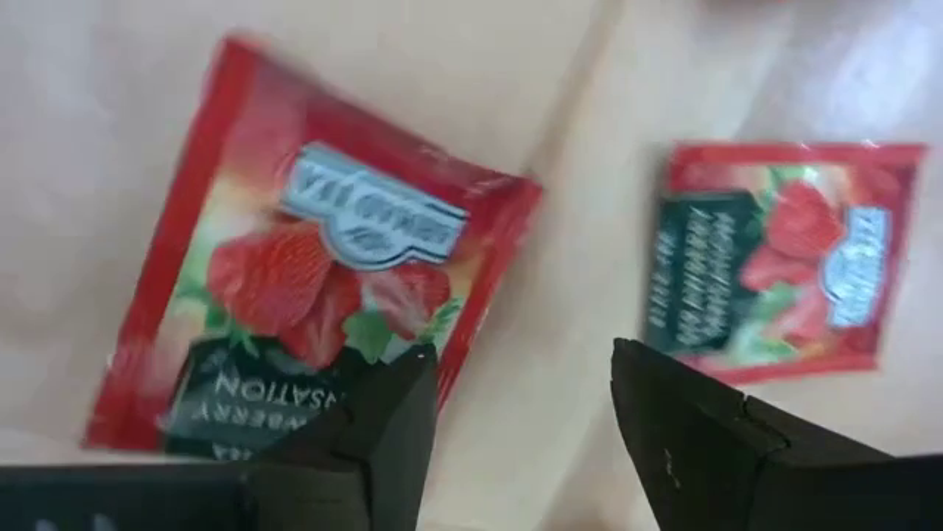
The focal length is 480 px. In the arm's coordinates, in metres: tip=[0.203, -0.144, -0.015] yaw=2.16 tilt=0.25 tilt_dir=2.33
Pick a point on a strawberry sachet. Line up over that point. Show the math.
Strawberry sachet: pixel (311, 266)
Spot straight below the gripper: (519, 354)
Gap right in the picture: about -0.042 m
Gap up in the picture: about 0.025 m
Picture right, in the arm's axes = (cos(yaw), sin(yaw)) = (cos(2.16), sin(2.16)) = (-0.556, 0.831)
Picture up, in the arm's axes = (-sin(yaw), cos(yaw)) = (-0.831, -0.556)
Move = gap right * picture right + gap up * picture up = -0.042 * (-0.556, 0.831) + 0.025 * (-0.831, -0.556) = (0.003, -0.049) m
New position = tip + move = (0.203, -0.144) + (0.003, -0.049) = (0.206, -0.193) m
Distance to move = sqrt(0.003^2 + (-0.049)^2) = 0.049 m
Lined up before the move (within 0.02 m)? 0.049 >= 0.02, so no
